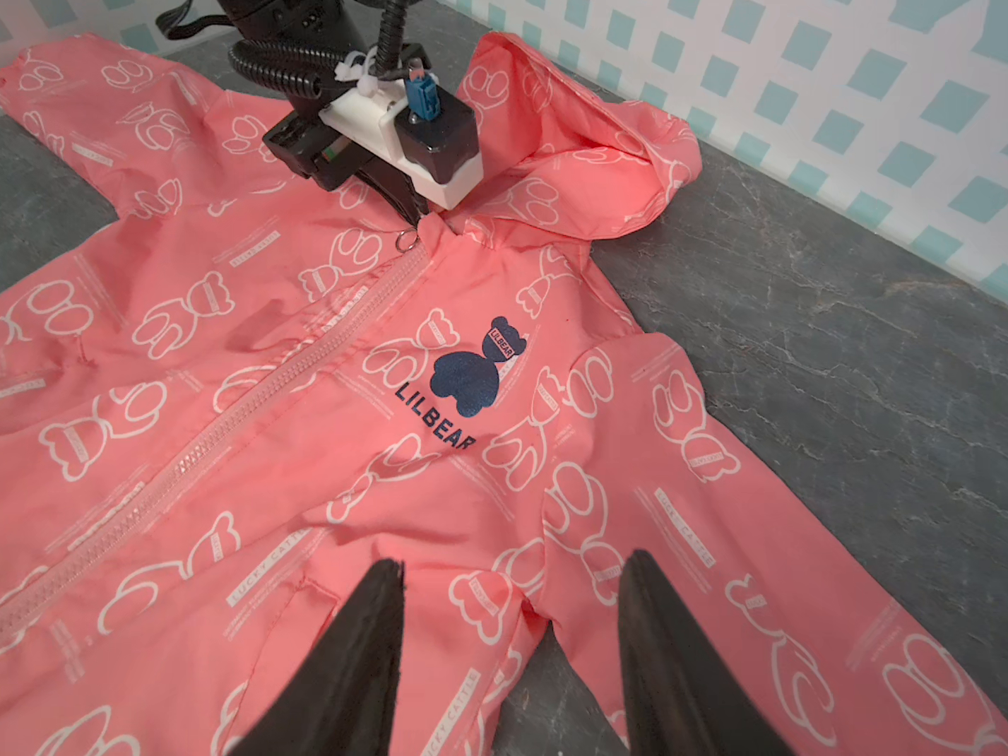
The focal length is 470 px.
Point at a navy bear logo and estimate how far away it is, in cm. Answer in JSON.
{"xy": [466, 379], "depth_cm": 31.4}
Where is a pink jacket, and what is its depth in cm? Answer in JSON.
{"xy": [282, 390], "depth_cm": 30.0}
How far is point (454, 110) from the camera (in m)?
0.243
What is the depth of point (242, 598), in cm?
22.8
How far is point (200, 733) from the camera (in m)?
0.201
